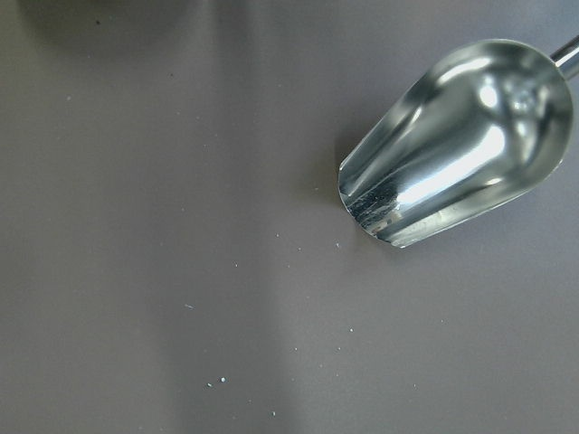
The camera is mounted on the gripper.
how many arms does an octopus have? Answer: Eight
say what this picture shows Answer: A shiny metal scoop on a plain grey surface with a few small crumbs or specks.
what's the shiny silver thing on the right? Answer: It's a metal scoop with a rounded, open-ended body.
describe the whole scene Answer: A silver metal scoop lies on a grey surface at the upper right, its handle running out of frame. The rest of the surface is mostly bare, with a few pale specks scattered around and a soft dark band running down the middle. There's a dark blurry patch at the top left.
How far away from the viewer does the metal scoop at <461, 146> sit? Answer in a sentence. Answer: The distance between the lens and the metal scoop at <461, 146> is 26.5 cm.
